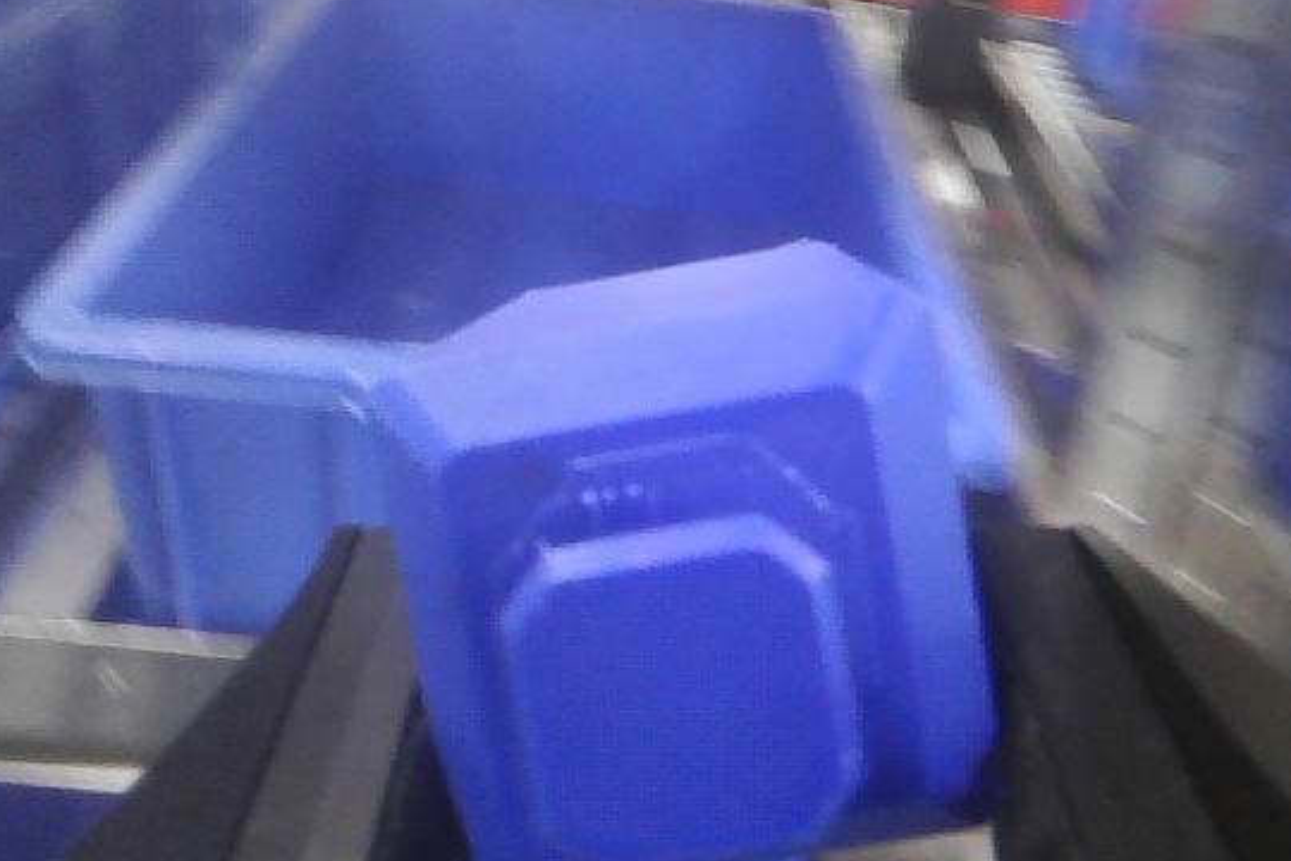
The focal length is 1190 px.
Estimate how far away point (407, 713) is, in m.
0.09
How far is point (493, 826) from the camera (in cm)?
8.9
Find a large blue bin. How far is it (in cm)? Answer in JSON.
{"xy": [445, 139], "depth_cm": 87.6}
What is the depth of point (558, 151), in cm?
88.7
